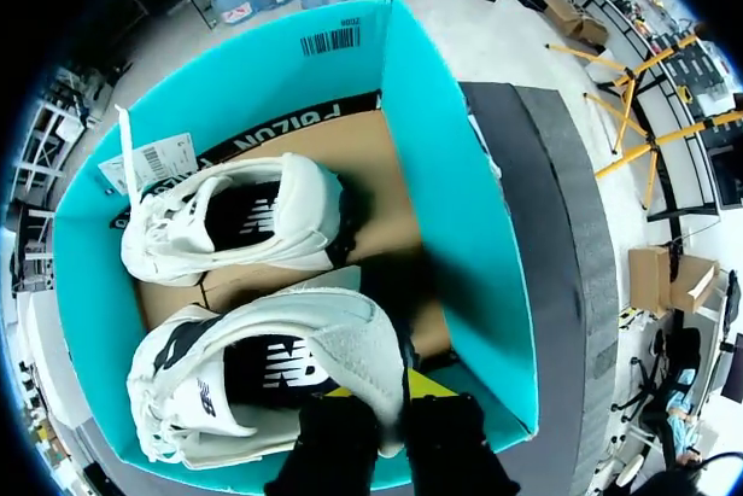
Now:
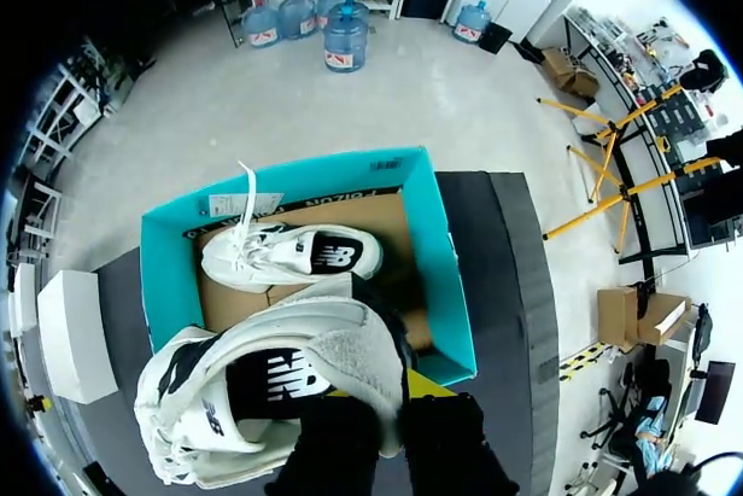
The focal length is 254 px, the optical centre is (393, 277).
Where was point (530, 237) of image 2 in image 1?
[581, 173]
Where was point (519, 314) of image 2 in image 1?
[575, 285]
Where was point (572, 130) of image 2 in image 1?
[586, 78]
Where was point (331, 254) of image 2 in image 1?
[264, 212]
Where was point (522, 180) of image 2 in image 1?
[558, 99]
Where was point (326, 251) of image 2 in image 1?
[257, 209]
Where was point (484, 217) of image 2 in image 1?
[516, 142]
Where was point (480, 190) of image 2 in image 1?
[505, 106]
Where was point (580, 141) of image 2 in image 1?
[596, 89]
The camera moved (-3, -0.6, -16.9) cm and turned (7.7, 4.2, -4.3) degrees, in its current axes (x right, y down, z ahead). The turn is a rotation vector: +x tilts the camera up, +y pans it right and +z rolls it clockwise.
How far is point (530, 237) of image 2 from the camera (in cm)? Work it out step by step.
In image 1: (581, 173)
Lens distortion: too large to triangulate
Depth by eye: about 47.2 cm
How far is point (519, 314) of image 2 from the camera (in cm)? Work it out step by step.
In image 1: (575, 285)
Lens distortion: too large to triangulate
Depth by eye: about 45.3 cm
